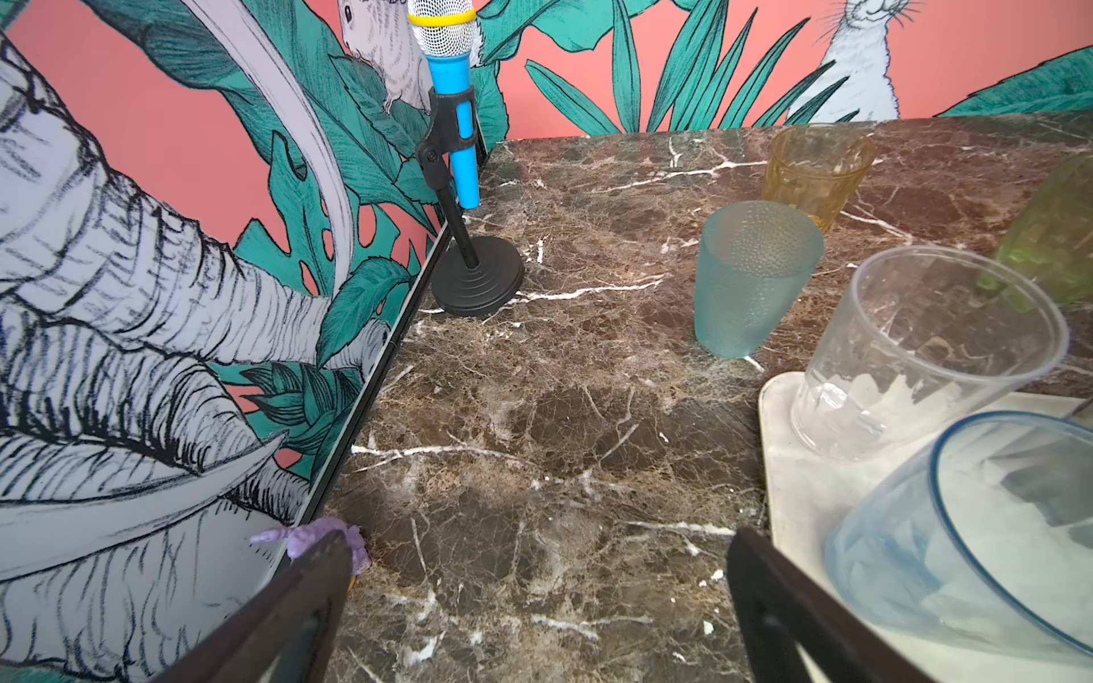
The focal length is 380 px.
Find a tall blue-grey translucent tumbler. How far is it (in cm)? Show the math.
Pixel: (760, 250)
Opposite edges: (700, 246), (791, 304)
Apparent span = √((791 − 700)² + (304 − 246)²) = 108 px
Real span ≈ 7.6 cm
Depth = focal length × real span ÷ apparent span = 380 × 7.6 ÷ 108 = 26.7 cm
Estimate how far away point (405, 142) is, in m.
0.52
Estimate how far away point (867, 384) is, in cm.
21.3
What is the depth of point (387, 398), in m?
0.40
